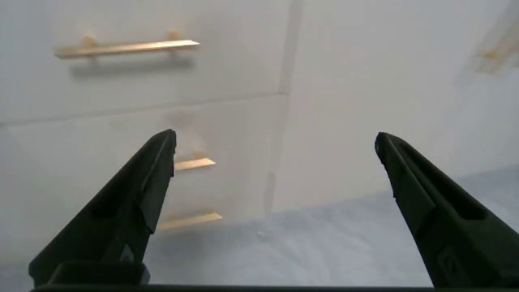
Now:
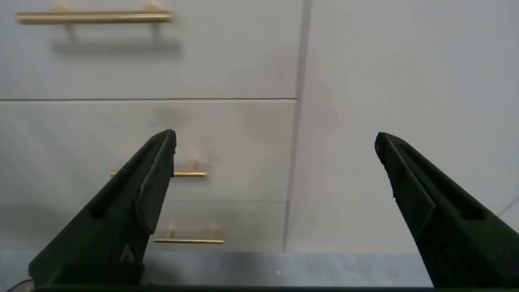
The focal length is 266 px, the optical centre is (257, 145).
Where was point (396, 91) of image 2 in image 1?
[345, 81]
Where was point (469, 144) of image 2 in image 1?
[390, 110]
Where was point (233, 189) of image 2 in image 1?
[229, 170]
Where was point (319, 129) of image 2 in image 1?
[295, 113]
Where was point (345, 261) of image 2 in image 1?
[314, 213]
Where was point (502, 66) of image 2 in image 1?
[404, 60]
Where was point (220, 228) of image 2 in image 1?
[216, 205]
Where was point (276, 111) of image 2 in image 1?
[266, 105]
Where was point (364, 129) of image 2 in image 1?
[325, 109]
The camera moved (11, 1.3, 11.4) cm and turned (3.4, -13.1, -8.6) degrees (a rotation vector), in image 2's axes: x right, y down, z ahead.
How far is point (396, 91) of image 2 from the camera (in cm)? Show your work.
Match in image 1: (345, 81)
Lens distortion: small
Without the rotation = (345, 81) rotated by (-3.4, 13.1, 8.6) degrees = (426, 111)
Parallax in x = 426 - 396 = 30 px
Pixels from centre = 426 - 257 = 169 px
Depth = (focal length * move right - pixels from centre * move ahead) / parallax = (266 * 11 - 169 * 11.4) / 30 = (2926 - 1926.6) / 30 = 999.4 / 30 = 33.3 cm
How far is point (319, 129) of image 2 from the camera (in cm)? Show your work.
Match in image 1: (295, 113)
Lens distortion: small
Without the rotation = (295, 113) rotated by (-3.4, 13.1, 8.6) degrees = (363, 139)
Parallax in x = 363 - 319 = 44 px
Pixels from centre = 363 - 257 = 106 px
Depth = (focal length * move right - pixels from centre * move ahead) / parallax = (266 * 11 - 106 * 11.4) / 44 = (2926 - 1208.4) / 44 = 1717.6 / 44 = 39.0 cm
